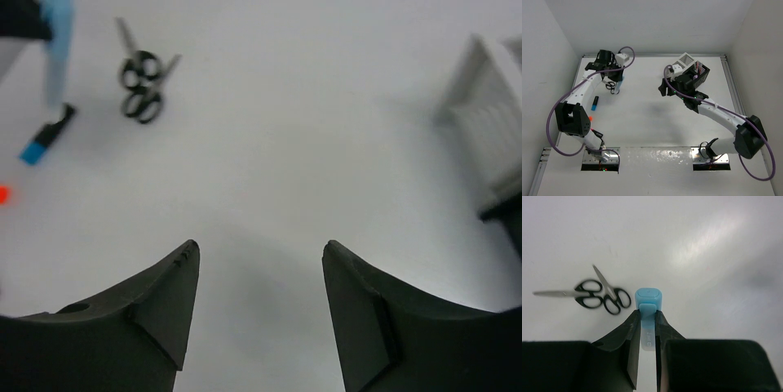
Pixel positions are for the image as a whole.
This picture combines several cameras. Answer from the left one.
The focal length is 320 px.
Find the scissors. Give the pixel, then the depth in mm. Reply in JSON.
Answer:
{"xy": [140, 86], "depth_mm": 456}

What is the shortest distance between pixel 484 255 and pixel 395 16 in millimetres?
299

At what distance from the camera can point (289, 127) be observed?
1.260ft

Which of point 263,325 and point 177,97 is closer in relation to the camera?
point 263,325

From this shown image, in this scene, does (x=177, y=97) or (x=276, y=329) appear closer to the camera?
(x=276, y=329)

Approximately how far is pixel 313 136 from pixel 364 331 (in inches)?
12.06

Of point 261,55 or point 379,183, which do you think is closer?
point 379,183

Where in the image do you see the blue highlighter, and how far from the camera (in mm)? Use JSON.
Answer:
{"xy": [45, 141], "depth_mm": 459}

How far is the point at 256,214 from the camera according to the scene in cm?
36.2

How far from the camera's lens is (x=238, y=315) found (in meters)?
0.334

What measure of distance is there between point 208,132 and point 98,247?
0.654 feet

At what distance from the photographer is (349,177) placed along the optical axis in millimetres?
349

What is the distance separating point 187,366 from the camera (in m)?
0.331

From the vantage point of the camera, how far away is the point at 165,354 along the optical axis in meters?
0.097

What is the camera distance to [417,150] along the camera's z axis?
1.117 feet

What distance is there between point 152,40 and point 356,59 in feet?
0.999

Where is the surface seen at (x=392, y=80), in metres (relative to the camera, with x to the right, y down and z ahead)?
(0.148, -0.137, 0.371)

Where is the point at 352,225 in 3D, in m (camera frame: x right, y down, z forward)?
(0.091, 0.029, 0.334)

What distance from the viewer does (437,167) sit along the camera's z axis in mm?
330
